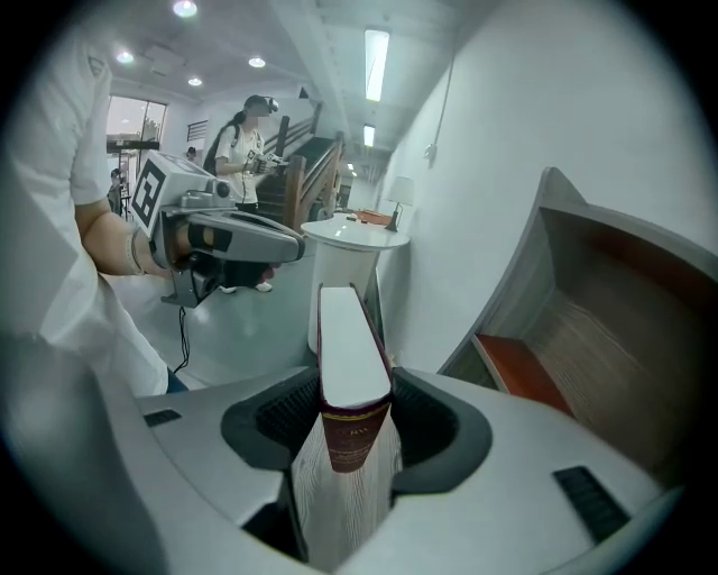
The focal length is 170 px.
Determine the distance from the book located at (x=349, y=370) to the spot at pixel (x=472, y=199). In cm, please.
67.4 cm
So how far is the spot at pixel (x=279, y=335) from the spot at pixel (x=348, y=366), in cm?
117.7 cm
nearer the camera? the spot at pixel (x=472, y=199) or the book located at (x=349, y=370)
the book located at (x=349, y=370)
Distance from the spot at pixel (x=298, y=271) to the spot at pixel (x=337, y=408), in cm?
204.7 cm
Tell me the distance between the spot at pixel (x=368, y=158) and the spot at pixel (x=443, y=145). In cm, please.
402.4 cm
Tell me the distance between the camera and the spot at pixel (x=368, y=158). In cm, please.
392.1 cm
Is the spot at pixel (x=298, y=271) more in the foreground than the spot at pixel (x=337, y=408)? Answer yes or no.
no
